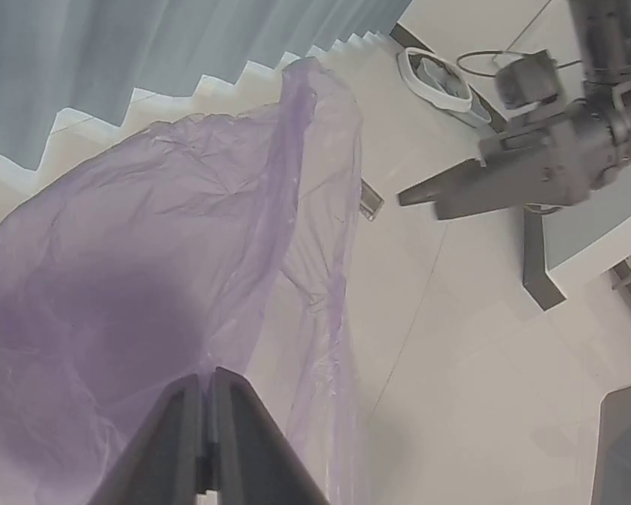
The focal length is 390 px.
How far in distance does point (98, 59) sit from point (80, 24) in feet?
0.277

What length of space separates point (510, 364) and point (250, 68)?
1.121m

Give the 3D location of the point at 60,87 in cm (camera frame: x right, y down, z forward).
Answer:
(-42.3, -27.4, 52.0)

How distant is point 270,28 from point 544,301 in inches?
49.21

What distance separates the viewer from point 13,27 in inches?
12.19

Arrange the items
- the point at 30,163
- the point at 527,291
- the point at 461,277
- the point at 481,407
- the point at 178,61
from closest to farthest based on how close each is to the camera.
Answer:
the point at 30,163, the point at 178,61, the point at 481,407, the point at 461,277, the point at 527,291

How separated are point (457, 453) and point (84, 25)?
108.8cm

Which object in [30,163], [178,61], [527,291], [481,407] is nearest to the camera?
[30,163]

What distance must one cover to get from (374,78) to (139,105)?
1093 mm

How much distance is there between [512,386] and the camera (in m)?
1.049

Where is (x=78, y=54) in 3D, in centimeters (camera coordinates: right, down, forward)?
(-38.3, -32.7, 50.6)

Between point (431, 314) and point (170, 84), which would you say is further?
point (431, 314)

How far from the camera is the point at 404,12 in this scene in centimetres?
184.5

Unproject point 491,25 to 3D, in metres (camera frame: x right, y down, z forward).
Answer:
(0.969, -1.097, 1.791)

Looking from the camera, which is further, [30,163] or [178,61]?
[178,61]

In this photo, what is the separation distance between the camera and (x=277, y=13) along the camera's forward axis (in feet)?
2.878

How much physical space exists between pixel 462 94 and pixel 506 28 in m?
0.460

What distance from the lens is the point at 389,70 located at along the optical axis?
5.529ft

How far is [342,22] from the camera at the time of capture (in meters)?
1.277

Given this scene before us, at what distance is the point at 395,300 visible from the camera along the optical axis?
921 mm

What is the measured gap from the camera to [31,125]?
0.440 meters

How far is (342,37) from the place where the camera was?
1.447 m

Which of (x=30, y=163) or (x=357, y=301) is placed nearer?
(x=30, y=163)
